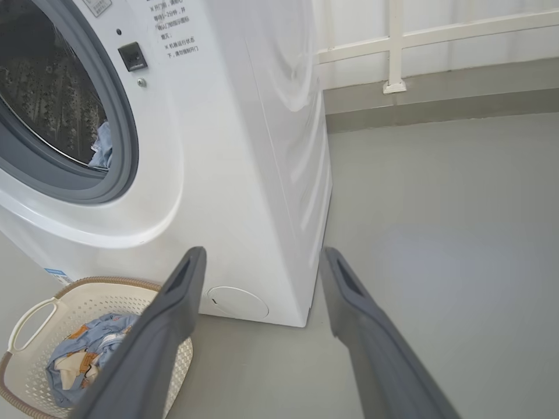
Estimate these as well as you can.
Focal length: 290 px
The spot at (x=219, y=103) is at a depth of 23.6 cm.
Looking through the camera, the spot at (x=466, y=347) is about 41.8 cm away.
distance from the spot at (x=363, y=101) to the spot at (x=466, y=347) is roughly 75.5 cm
